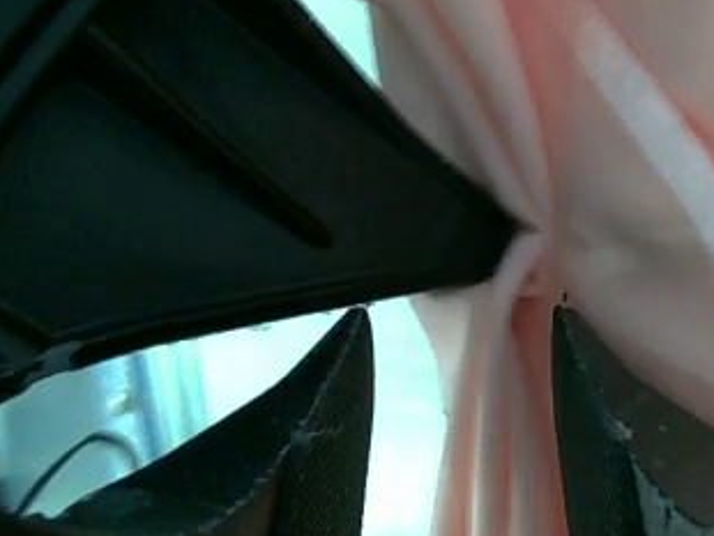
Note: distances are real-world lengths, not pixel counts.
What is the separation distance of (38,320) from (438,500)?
0.266 ft

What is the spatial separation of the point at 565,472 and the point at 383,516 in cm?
10.4

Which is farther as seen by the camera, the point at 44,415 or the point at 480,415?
the point at 44,415

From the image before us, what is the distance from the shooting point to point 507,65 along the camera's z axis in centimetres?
15.0

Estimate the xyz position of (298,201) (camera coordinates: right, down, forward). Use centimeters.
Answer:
(-0.9, -1.0, 13.9)

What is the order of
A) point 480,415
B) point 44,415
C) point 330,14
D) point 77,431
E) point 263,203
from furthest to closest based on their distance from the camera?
point 44,415 > point 77,431 > point 330,14 > point 480,415 > point 263,203

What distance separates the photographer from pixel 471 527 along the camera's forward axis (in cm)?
16.0

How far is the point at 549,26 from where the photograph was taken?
5.68 inches

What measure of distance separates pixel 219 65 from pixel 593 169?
0.198ft

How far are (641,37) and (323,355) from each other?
6.6cm

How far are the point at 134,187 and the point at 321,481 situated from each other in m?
0.05

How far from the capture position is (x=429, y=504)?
0.21m

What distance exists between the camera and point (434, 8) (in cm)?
15.6

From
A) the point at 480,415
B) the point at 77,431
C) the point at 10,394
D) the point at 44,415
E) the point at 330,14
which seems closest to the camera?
the point at 10,394

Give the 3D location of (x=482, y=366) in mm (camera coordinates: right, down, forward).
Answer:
(22, 17, 158)

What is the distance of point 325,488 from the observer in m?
0.10

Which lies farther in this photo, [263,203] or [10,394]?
[263,203]

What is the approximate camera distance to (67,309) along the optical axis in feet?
0.39

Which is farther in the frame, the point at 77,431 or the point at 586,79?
the point at 77,431

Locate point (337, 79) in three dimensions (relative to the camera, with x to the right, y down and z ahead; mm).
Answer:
(-3, -29, 139)

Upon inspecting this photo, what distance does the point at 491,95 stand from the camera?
6.02 inches

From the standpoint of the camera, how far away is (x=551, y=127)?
0.15 m
